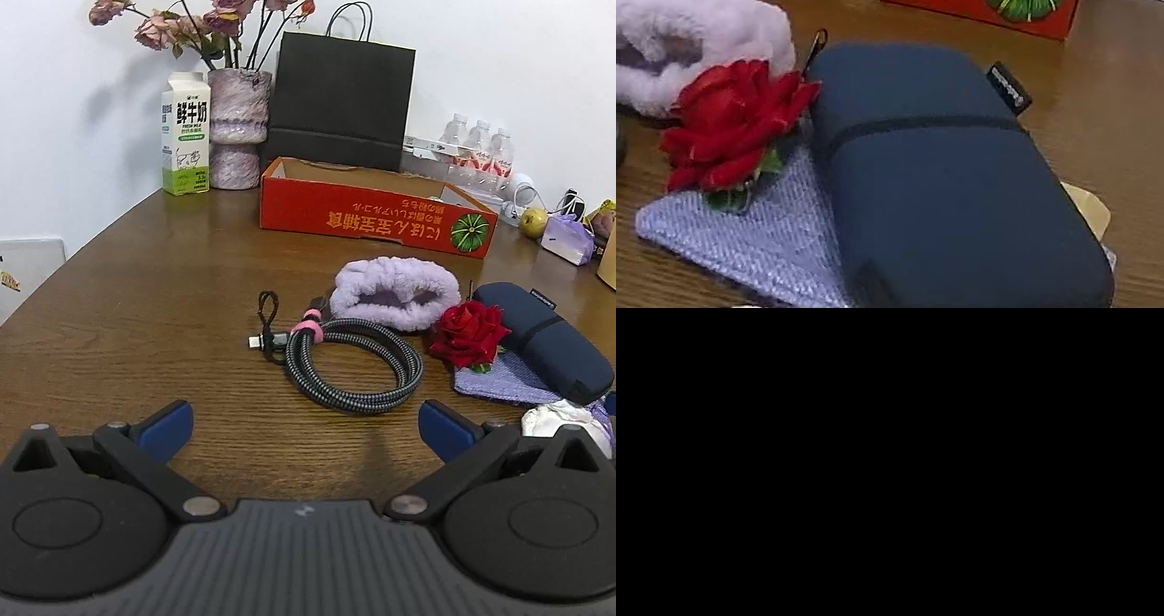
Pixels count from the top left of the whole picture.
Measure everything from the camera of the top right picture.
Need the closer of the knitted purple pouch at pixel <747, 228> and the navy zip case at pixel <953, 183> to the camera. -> navy zip case
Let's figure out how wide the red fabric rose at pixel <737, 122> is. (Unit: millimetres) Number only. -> 41
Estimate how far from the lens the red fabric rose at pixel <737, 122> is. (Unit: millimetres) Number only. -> 199
